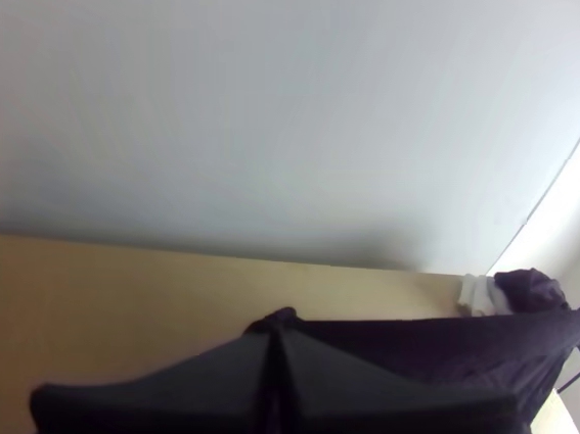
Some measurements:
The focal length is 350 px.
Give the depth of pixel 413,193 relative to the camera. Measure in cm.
78.8 cm.
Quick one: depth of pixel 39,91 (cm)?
Around 40.5 cm.
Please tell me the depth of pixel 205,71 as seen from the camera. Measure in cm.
Pixel 205,71 sits about 48.7 cm away.
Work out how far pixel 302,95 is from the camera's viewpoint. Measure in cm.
It's 56.1 cm away.
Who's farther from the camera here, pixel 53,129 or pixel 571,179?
Pixel 571,179, it's more distant.
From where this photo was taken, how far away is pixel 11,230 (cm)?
Depth: 50.8 cm.
